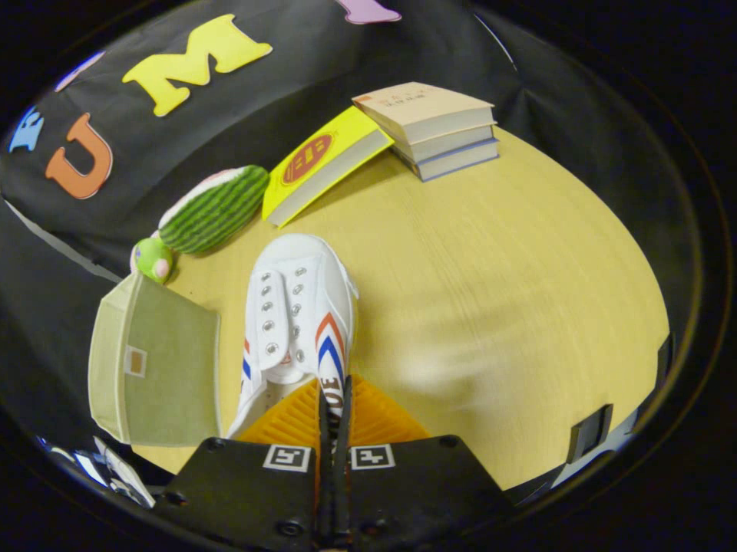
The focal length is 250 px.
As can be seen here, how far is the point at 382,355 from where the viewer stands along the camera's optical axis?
0.810 ft

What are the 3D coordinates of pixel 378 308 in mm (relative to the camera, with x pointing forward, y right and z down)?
(279, 11, 42)

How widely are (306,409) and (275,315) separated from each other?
7.0cm

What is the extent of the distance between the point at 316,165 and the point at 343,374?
0.357 m

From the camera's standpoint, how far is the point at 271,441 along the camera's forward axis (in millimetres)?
71

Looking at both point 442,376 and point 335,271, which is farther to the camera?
point 442,376

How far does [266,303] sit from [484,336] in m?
0.205

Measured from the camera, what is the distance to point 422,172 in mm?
336

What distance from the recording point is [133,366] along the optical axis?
0.168 meters

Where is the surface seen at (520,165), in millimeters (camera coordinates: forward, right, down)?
(316, 266, -210)

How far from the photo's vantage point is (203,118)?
1.276 feet

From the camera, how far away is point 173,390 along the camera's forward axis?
0.699 feet

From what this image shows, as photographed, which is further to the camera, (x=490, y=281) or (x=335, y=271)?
(x=490, y=281)

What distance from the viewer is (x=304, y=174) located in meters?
0.370

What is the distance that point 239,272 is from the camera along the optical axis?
0.412 m

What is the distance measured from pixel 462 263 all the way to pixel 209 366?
40.1 centimetres

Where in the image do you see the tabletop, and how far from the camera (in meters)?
[512, 291], 0.236 meters

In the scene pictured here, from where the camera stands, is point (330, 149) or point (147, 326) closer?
point (147, 326)
